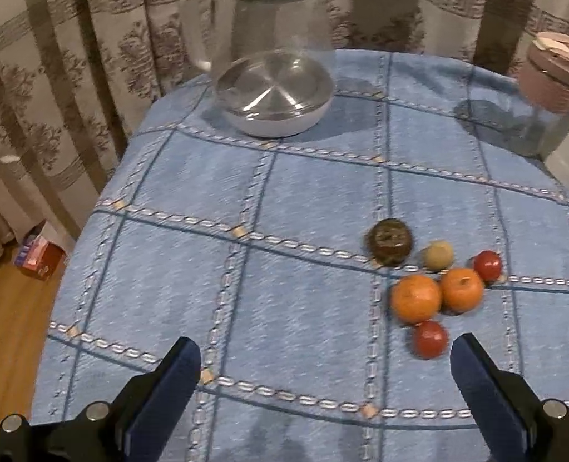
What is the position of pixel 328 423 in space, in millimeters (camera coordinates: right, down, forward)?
(29, 141, 221)

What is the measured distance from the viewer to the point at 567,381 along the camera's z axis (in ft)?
0.700

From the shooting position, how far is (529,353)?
0.236 m

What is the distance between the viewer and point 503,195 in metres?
0.337

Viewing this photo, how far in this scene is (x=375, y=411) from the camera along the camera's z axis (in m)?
0.225

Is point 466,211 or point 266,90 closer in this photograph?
point 466,211

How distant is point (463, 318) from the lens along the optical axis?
26.4cm

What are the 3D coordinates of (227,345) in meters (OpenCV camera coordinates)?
(-0.046, 0.089, 0.256)

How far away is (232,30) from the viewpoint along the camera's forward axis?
0.327 metres

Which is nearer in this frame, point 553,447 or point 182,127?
point 553,447

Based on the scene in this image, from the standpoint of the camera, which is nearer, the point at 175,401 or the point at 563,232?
the point at 175,401

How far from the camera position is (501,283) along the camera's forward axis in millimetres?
279

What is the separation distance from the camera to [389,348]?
0.253 metres

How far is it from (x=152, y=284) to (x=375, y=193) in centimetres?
23.2

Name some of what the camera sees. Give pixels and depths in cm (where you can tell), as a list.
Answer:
- pink-lidded jar (555, 84): 27.5 cm
- glass kettle (273, 61)
- blue checked tablecloth (273, 222): 32.1 cm
- dark brown fruit (389, 242): 28.7 cm

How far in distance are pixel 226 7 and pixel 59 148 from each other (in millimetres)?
607

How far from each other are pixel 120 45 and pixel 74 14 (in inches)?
5.71

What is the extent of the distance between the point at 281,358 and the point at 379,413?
8.6 centimetres
